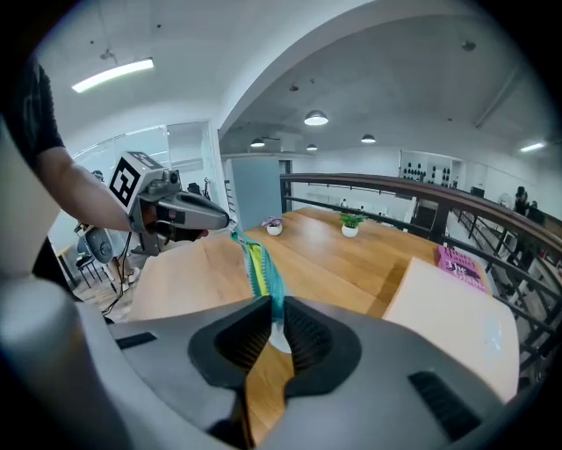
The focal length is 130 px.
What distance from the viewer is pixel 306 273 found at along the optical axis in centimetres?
33.6

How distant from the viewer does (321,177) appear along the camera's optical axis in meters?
0.894

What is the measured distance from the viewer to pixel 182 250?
0.475 metres

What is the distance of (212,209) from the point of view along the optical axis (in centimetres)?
19.4

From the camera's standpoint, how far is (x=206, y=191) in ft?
13.651

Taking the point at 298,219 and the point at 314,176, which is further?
the point at 314,176

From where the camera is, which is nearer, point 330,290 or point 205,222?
point 205,222

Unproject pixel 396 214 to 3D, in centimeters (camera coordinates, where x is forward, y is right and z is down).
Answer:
(456.1, 489.0, -66.4)

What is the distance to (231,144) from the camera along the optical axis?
443.4 cm

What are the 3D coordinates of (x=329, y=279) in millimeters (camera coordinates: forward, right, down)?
(308, 121, 123)

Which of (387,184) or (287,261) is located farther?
(387,184)

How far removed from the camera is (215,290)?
0.296m

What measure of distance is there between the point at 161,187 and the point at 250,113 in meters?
5.134

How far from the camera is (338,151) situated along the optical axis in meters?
5.489

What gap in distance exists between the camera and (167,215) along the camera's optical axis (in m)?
0.158

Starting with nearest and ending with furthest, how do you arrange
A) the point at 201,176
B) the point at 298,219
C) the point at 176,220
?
the point at 176,220
the point at 298,219
the point at 201,176

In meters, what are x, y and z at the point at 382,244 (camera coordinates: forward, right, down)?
(0.419, 0.374, 0.052)

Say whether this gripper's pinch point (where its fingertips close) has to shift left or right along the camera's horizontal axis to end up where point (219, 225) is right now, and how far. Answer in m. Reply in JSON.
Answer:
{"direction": "left", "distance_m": 0.084}

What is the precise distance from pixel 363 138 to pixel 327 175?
478.1 cm

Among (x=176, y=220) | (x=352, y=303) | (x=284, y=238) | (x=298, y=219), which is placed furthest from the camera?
(x=298, y=219)

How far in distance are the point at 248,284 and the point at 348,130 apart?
6522mm

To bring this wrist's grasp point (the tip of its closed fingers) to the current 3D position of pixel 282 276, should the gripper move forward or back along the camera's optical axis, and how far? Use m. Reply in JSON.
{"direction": "forward", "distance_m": 0.228}

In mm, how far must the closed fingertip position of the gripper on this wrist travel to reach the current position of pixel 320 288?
221

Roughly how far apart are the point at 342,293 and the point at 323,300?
0.165ft

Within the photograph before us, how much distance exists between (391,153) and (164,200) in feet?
21.809

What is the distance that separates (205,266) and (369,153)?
6734mm

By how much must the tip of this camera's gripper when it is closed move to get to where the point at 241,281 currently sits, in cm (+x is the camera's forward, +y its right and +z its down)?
(21.6, -9.3, 7.9)
